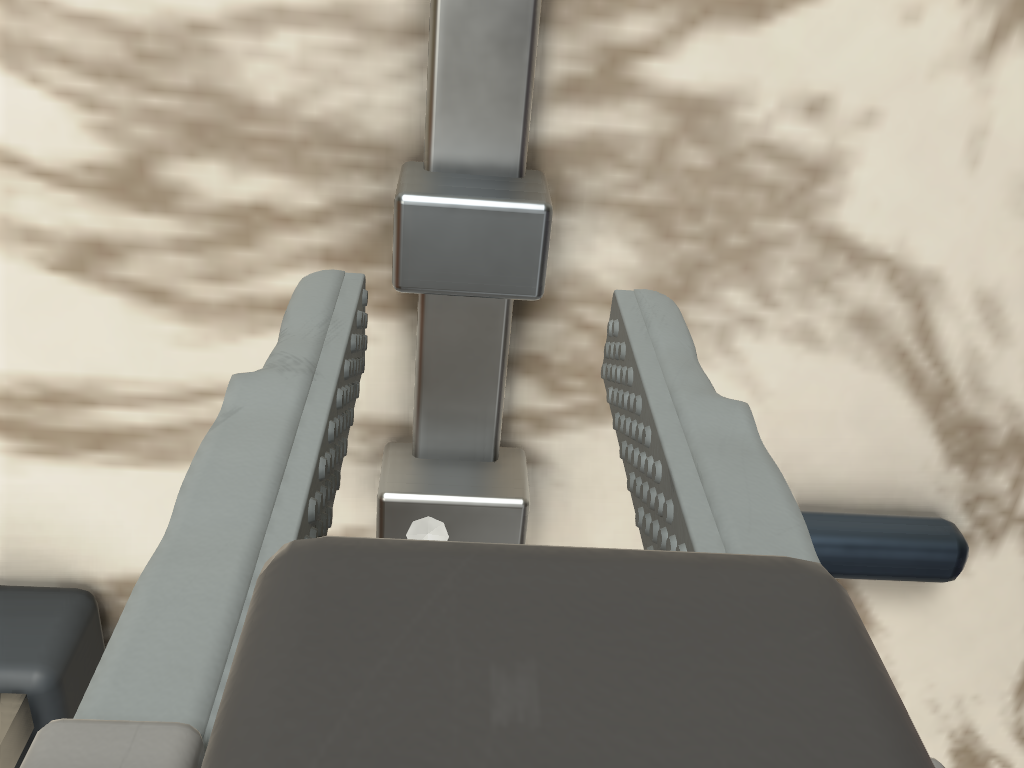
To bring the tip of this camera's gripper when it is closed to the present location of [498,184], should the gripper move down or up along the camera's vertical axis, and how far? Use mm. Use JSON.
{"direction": "up", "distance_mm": 46}

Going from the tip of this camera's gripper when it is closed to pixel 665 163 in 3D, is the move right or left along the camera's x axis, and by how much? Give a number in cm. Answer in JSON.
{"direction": "right", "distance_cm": 5.1}

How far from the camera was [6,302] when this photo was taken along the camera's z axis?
306 millimetres

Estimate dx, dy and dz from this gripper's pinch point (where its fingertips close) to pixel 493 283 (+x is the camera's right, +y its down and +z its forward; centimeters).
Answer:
(-0.1, -1.8, 10.4)

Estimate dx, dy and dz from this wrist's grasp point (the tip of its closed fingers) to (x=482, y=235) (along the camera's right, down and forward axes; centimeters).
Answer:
(-0.4, -3.1, 9.7)

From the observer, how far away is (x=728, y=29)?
27.4 cm

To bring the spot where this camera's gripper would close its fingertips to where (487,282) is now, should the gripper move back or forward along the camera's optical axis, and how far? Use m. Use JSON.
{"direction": "forward", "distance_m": 0.104}

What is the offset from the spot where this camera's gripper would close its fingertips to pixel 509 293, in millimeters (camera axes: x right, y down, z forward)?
(4, -15, 106)

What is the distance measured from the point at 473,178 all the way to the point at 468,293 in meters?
0.033

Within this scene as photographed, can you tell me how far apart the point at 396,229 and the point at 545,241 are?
4.1 cm

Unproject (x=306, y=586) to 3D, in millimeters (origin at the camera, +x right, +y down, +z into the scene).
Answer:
(-10, 10, 47)

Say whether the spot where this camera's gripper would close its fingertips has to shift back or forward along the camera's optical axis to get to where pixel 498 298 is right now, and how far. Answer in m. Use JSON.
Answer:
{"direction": "forward", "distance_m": 0.108}

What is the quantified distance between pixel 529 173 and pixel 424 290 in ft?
0.159

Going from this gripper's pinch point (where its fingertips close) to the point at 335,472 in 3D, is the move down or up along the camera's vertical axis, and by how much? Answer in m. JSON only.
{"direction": "down", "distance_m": 0.023}

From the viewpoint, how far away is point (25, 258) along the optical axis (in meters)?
0.299

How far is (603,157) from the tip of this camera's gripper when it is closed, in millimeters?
139

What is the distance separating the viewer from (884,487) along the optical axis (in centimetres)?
35.6

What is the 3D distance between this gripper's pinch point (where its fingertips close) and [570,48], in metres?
0.138

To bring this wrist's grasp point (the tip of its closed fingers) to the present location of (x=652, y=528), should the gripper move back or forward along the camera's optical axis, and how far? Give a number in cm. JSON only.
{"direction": "back", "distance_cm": 4.6}

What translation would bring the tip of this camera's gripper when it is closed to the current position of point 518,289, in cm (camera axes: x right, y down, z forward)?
(0.6, -1.6, 10.6)
